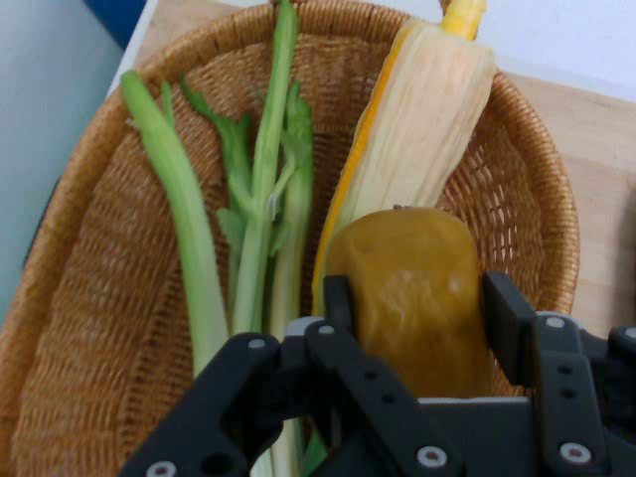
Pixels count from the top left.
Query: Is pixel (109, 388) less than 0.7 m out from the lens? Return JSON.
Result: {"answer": true}
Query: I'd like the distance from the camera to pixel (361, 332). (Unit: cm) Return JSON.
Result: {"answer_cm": 17.8}
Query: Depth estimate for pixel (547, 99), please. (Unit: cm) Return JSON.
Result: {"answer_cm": 37.9}
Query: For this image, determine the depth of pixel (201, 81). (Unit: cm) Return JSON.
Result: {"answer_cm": 34.6}
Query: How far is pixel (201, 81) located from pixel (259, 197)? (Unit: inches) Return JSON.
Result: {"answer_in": 3.1}
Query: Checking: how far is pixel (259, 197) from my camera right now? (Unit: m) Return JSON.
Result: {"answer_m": 0.323}
